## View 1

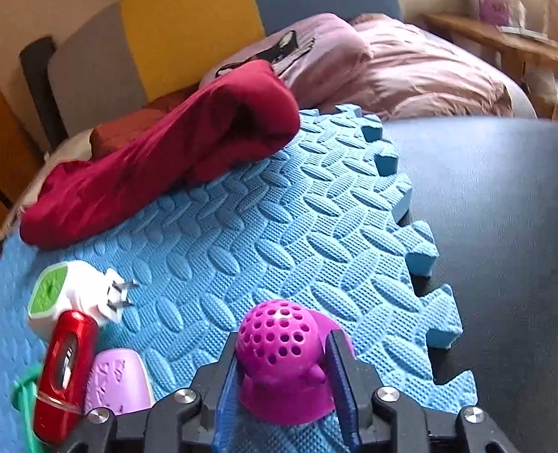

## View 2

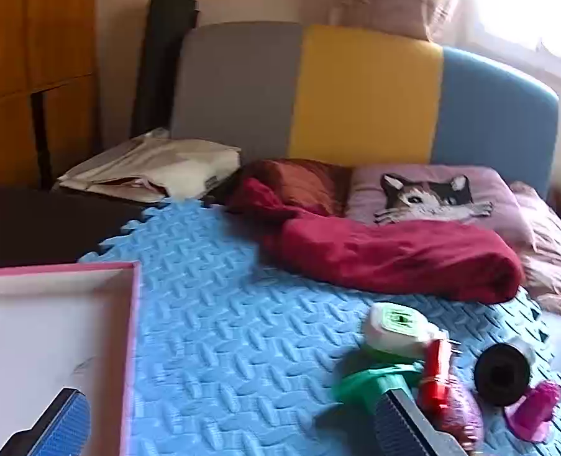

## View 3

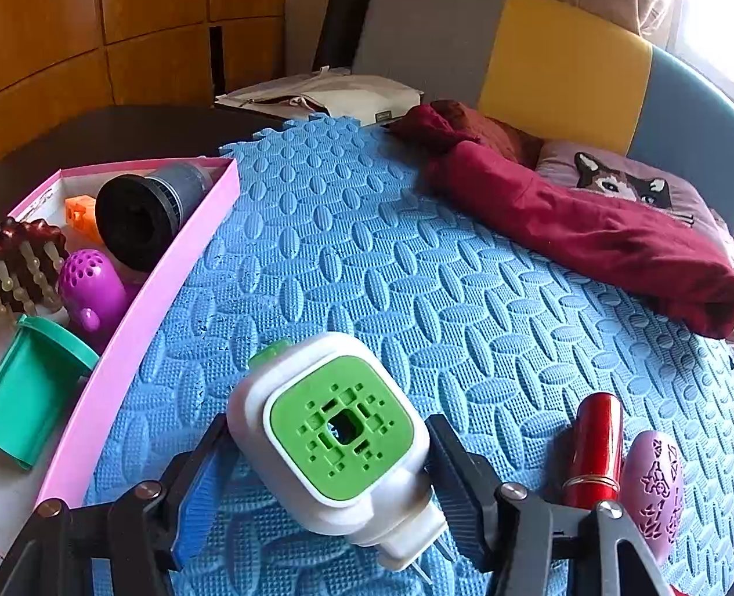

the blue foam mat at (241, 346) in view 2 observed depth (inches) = 12
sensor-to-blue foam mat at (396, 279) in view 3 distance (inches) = 8
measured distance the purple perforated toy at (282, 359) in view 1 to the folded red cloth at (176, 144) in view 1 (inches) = 6
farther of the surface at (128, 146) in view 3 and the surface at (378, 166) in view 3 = surface at (128, 146) in view 3
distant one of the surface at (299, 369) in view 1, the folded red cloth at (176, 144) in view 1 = folded red cloth at (176, 144) in view 1
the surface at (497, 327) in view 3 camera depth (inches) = 7
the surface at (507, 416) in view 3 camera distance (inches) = 6
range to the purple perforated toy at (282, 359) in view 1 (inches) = 4
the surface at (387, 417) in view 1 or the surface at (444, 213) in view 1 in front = surface at (387, 417) in view 1
